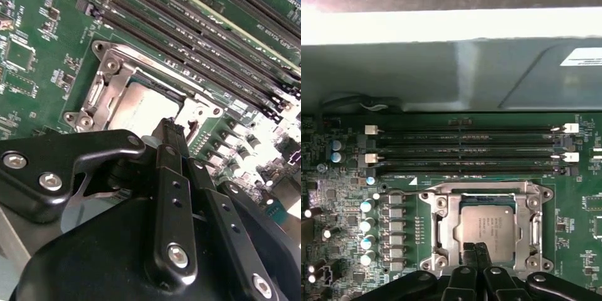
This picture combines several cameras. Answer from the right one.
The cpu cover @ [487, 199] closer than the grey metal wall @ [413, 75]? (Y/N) N.
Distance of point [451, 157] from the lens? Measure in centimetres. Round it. Approx. 19 cm.
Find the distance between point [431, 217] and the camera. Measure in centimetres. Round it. Approx. 19 cm.
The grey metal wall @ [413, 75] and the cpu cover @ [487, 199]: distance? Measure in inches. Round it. Approx. 4 in.
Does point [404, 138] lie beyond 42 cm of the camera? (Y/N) N.
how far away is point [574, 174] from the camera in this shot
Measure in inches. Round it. Approx. 7 in.
